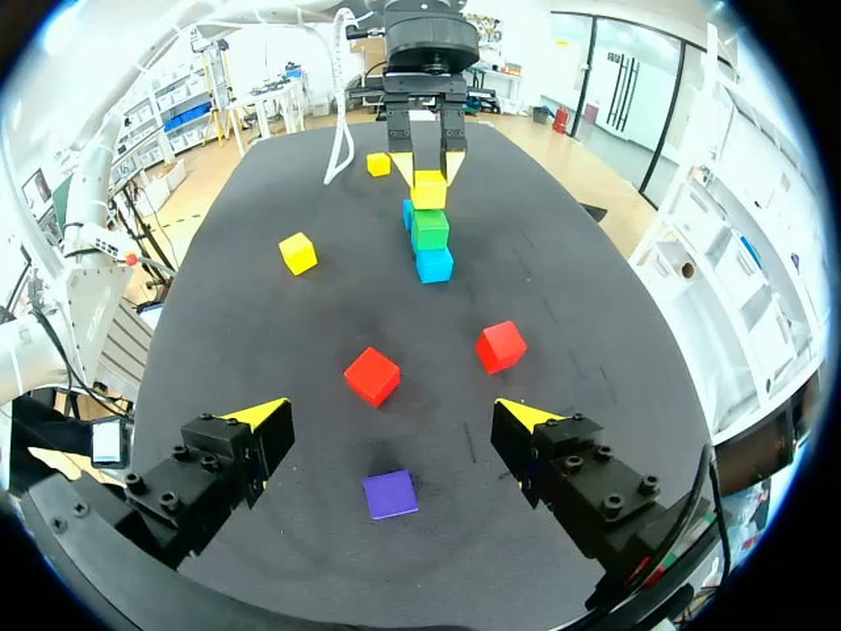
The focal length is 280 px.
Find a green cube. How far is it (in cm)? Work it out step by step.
Location: (430, 226)
Edges: (430, 210), (430, 249)
Apparent size = 249 - 210 = 39 px
True size ≈ 3.9 cm
Distance = focal length × true size / apparent size = 280 × 3.9 / 39 = 28.0 cm
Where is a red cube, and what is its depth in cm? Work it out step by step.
Location: (372, 375)
Edges: (357, 392), (390, 360)
Apparent size = √((390 - 357)² + (392 - 360)²) = 46 px
True size ≈ 3.4 cm
Distance = focal length × true size / apparent size = 280 × 3.4 / 46 = 20.7 cm
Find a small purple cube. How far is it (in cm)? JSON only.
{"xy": [389, 492], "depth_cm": 14.7}
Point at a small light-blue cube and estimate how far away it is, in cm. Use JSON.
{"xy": [434, 263], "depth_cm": 27.0}
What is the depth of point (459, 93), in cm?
19.5
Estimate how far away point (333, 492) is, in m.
0.169
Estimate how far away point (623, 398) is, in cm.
20.7
